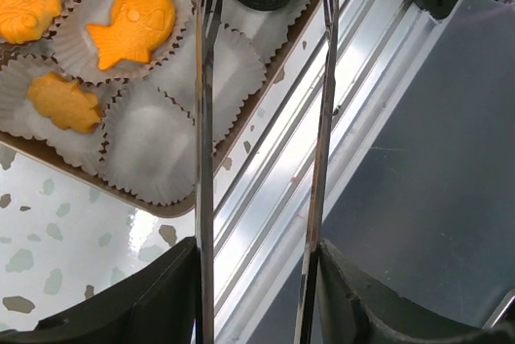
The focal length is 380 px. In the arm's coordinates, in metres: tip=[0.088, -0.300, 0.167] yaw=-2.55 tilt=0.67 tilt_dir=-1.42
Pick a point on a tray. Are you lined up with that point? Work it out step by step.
Tray: at (32, 148)
Spot straight below the gripper: (198, 166)
Error right in the picture: about -0.096 m
Error up in the picture: about 0.025 m
Picture right, in the arm's axes = (cos(yaw), sin(yaw)) = (cos(-2.55), sin(-2.55)) = (-0.830, -0.558)
Picture up, in the arm's axes = (-sin(yaw), cos(yaw)) = (0.558, -0.830)
Move = error right * picture right + error up * picture up = -0.096 * (-0.830, -0.558) + 0.025 * (0.558, -0.830) = (0.094, 0.033) m
Target = tip + move = (0.088, -0.300) + (0.094, 0.033) = (0.182, -0.267) m
Length of the move = sqrt(0.094^2 + 0.033^2) = 0.100 m
Lined up (within 0.02 m)? 0.100 >= 0.02, so no
